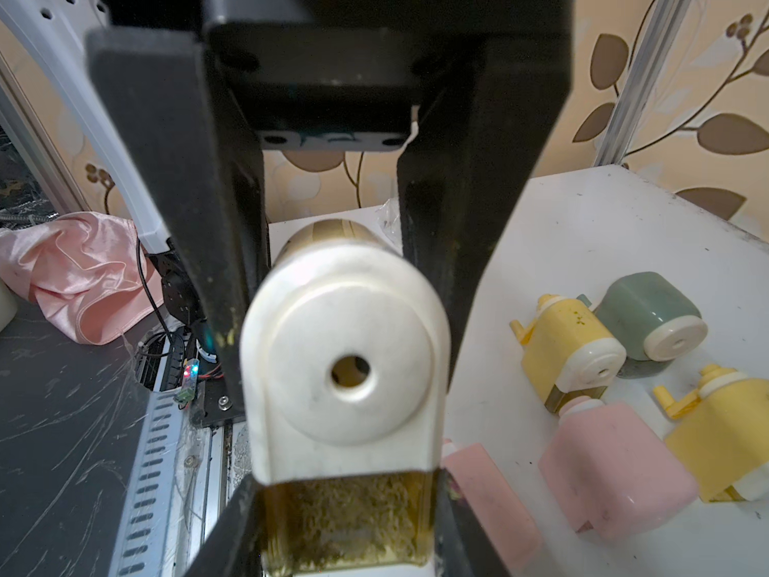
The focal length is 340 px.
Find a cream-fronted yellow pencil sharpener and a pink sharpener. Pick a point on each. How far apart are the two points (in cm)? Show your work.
Cream-fronted yellow pencil sharpener: at (746, 440), depth ~ 23.9 cm
Pink sharpener: at (620, 483), depth ~ 21.8 cm
Difference across the image ~ 10.7 cm
Depth difference = 23.9 - 21.8 = 2.1 cm
Distance = sqrt(difference across the image**2 + depth difference**2) = sqrt(10.7**2 + 2.1**2) = 10.9 cm
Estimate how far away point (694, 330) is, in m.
0.298
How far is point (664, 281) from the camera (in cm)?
32.5
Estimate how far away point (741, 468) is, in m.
0.242
